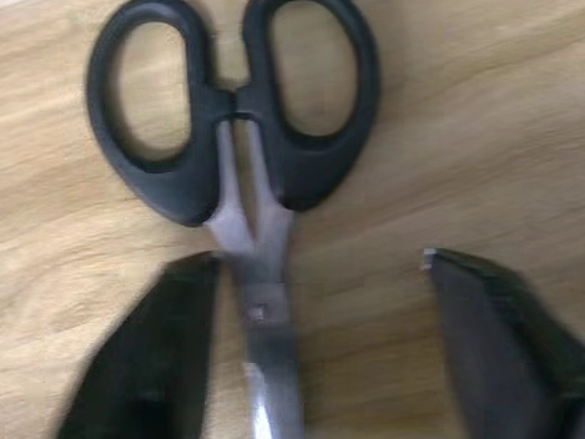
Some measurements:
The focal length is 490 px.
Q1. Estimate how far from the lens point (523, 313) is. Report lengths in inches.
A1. roughly 3.0 inches

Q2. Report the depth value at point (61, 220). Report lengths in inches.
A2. roughly 4.6 inches

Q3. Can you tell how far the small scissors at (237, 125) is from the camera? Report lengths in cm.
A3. roughly 11.2 centimeters

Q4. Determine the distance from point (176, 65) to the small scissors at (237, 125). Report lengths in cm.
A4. roughly 2.1 centimeters

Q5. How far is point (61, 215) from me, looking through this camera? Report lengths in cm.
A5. roughly 11.6 centimeters

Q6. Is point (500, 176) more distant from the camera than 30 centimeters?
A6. no

